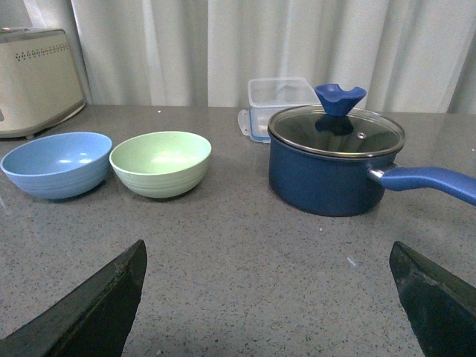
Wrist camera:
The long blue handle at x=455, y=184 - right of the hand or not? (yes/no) Yes
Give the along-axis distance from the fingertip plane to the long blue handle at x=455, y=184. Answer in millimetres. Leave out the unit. 145
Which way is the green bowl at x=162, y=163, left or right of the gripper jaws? left
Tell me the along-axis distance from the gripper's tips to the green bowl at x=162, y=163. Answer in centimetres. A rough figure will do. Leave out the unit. 33
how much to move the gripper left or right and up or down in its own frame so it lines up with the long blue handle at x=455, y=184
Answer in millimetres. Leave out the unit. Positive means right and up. (181, -60)
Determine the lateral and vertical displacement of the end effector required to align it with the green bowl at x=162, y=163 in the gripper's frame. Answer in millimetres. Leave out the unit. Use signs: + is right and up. (-126, -135)
